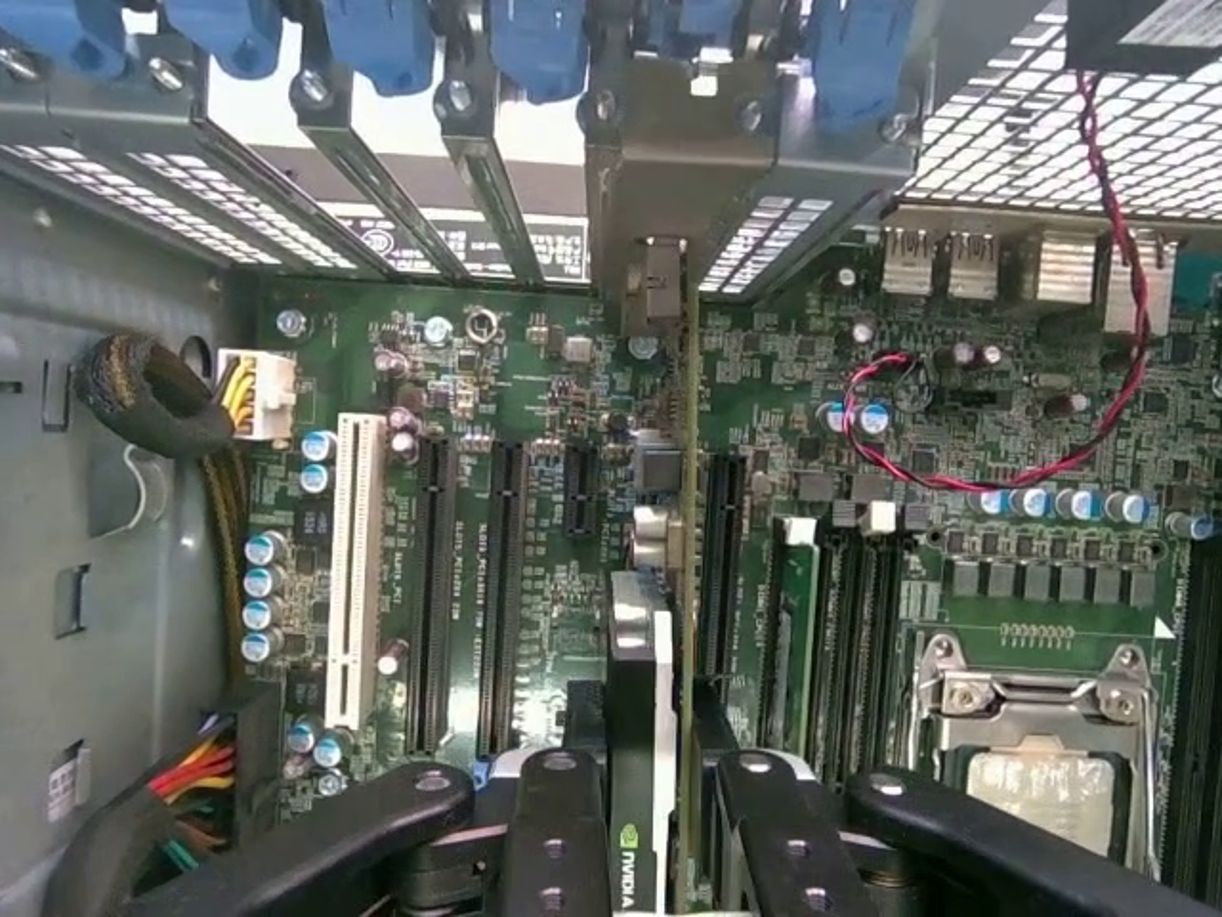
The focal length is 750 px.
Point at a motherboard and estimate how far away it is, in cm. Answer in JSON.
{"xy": [478, 463], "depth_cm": 21.6}
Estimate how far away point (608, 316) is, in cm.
21.1
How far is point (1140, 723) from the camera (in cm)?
21.7
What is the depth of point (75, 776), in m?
0.161
